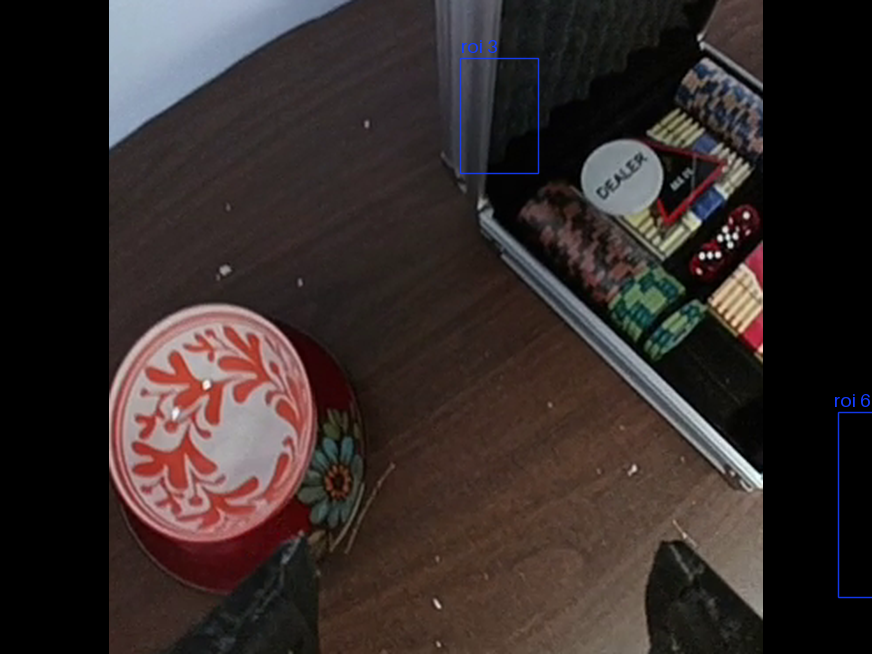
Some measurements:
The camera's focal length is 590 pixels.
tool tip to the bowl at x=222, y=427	0.244 m
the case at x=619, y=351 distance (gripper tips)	0.206 m
